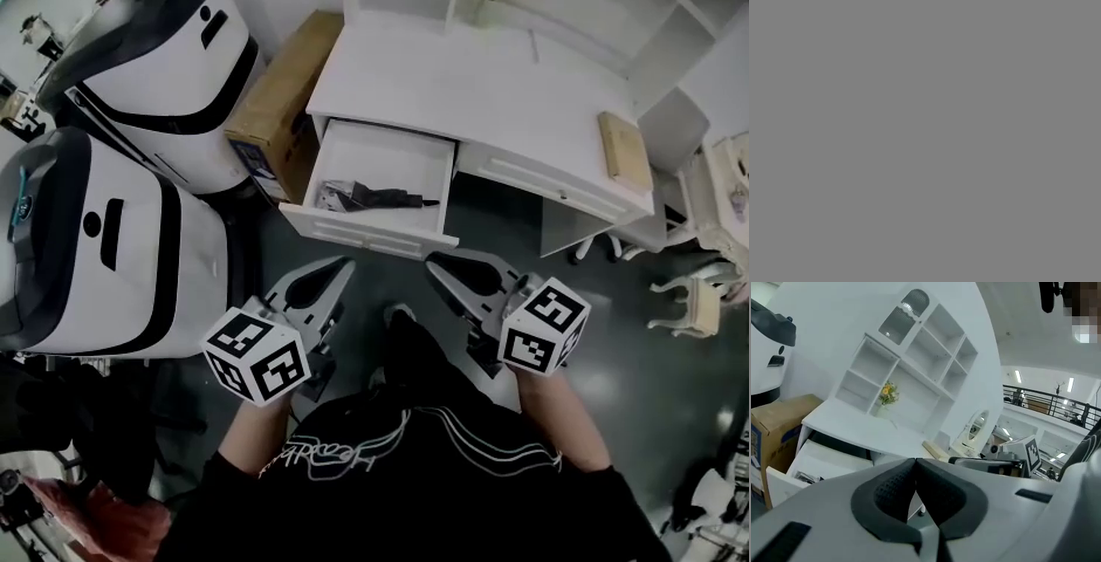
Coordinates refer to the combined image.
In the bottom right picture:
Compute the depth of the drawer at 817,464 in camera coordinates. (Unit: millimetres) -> Approximately 348 mm
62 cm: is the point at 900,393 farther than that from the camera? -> Yes
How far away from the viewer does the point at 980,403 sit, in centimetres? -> Approximately 194.7 cm
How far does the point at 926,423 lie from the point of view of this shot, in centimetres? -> Approximately 140.5 cm
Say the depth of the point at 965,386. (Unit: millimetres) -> Approximately 1558 mm
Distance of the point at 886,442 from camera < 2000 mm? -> Yes
